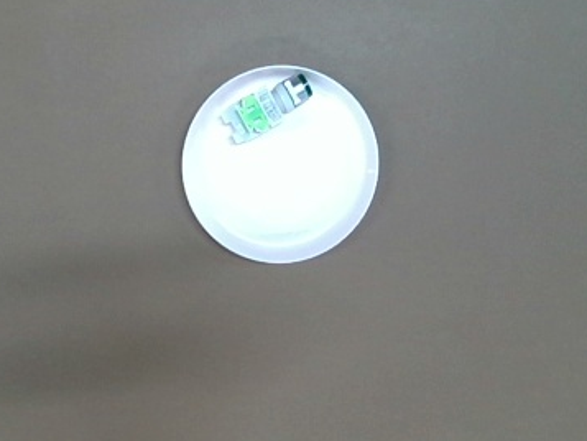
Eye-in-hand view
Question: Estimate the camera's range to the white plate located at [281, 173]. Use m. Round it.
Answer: Around 0.62 m.

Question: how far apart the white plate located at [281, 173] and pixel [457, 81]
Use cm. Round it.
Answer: Around 19 cm.

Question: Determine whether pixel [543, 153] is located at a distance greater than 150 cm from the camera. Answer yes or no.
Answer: No.

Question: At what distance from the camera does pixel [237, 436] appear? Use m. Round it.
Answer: Around 0.65 m.

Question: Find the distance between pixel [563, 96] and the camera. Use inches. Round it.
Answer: Around 25 in.

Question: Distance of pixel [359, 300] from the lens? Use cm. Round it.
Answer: Around 64 cm.

